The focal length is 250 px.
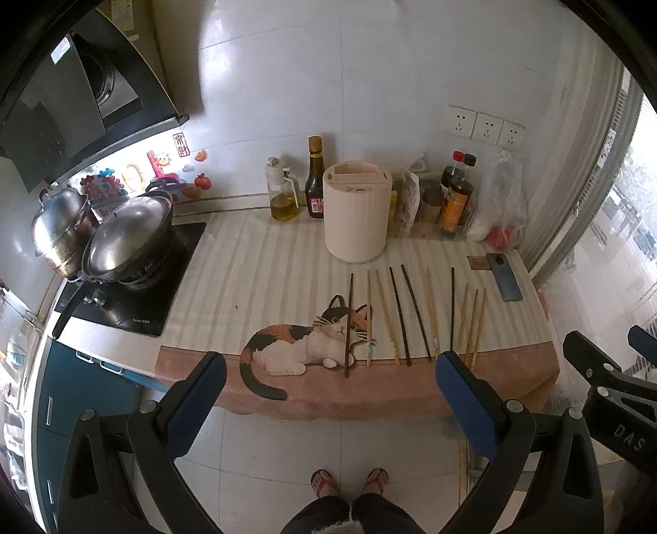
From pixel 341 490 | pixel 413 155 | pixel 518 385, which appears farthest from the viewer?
pixel 341 490

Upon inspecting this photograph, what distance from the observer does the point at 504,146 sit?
1.915 feet

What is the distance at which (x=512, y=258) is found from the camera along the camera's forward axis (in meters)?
0.673

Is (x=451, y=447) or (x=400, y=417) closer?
(x=400, y=417)

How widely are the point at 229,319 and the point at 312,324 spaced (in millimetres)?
210

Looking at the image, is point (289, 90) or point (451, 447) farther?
point (451, 447)

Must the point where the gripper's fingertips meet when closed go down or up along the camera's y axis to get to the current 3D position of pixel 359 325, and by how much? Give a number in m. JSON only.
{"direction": "down", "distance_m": 0.074}

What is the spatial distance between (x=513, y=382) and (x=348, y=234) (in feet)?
1.841

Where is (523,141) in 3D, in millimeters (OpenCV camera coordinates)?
(636, -446, 549)

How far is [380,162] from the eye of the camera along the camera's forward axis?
2.294ft

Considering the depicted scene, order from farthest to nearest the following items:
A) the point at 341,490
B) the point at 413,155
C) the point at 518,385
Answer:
the point at 341,490
the point at 413,155
the point at 518,385

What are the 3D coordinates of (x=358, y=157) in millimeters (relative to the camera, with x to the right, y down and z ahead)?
(85, -359, 691)

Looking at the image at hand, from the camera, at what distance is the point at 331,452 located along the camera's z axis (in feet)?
3.525

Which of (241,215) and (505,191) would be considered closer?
(505,191)

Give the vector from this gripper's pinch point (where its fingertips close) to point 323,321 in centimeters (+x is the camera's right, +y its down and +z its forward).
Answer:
(-1.4, 6.7, 44.8)

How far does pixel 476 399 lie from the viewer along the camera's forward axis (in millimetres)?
78

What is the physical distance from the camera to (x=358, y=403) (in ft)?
1.536

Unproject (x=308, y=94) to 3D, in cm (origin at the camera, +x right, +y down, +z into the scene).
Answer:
(-5.5, -48.8, 54.3)

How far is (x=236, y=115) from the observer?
58.3 cm

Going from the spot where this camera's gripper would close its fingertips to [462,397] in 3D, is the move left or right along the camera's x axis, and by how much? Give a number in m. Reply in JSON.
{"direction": "right", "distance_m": 0.057}

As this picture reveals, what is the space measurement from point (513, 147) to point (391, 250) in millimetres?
566

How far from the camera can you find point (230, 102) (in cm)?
54.8

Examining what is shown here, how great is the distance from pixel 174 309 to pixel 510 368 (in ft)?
2.927

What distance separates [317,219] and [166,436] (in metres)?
0.766

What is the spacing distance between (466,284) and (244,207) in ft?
2.502

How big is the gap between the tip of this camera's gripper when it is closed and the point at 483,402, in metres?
0.083

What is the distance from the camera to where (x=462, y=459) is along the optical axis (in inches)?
38.27
